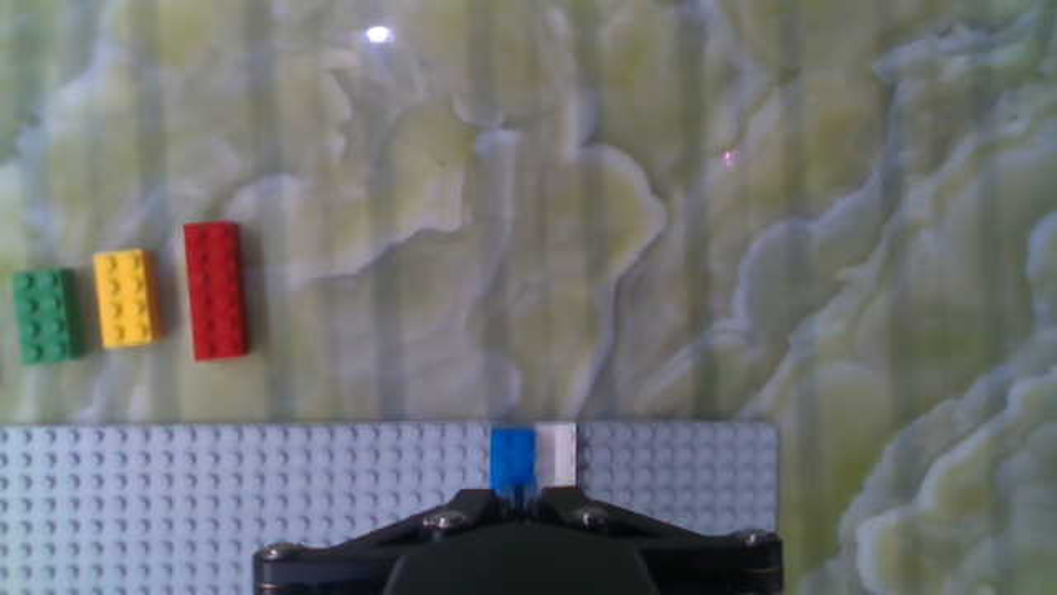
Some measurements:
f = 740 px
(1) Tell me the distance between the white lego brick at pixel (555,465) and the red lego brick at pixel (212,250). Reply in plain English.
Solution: Around 6 in, point to point.
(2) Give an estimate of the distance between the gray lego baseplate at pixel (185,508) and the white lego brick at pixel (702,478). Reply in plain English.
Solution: Straight line: 7 in.
